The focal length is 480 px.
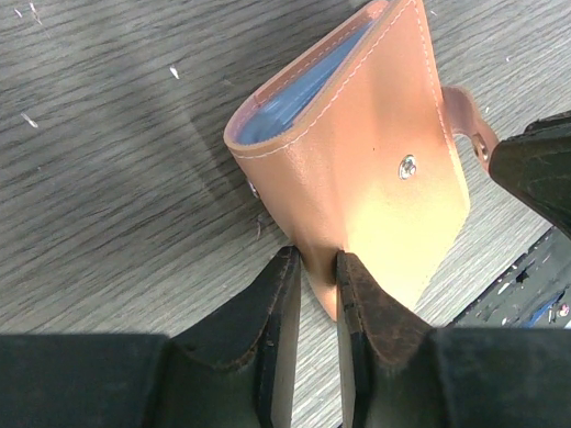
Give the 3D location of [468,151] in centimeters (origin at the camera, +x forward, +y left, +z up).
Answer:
(20.7, -8.3, 2.8)

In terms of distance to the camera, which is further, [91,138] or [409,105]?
[409,105]

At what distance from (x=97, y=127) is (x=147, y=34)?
0.025 metres

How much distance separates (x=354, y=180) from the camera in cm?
13.4

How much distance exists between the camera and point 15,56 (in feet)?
0.335

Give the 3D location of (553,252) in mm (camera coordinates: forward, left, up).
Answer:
(298, -176, -26)

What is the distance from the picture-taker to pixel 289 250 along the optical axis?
141mm

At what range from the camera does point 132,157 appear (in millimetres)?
123

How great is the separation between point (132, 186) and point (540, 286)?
0.914 ft

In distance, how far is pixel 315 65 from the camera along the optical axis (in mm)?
137

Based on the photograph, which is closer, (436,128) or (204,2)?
(204,2)

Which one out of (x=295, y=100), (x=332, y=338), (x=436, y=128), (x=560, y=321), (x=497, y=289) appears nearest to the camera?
(x=295, y=100)

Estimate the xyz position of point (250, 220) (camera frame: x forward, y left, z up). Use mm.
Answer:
(151, 11, -2)

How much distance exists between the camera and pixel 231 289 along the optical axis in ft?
0.512

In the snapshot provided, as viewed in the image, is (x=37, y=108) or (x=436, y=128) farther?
(x=436, y=128)

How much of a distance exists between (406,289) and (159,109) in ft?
0.364

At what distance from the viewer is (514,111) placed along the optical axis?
8.58 inches

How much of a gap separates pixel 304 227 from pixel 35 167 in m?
0.066

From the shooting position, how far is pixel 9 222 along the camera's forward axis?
113 millimetres

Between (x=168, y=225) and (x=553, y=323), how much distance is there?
12.04 inches

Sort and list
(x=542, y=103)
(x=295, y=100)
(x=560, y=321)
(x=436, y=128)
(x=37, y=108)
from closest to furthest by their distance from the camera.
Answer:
(x=37, y=108) < (x=295, y=100) < (x=436, y=128) < (x=542, y=103) < (x=560, y=321)

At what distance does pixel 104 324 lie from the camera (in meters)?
0.135
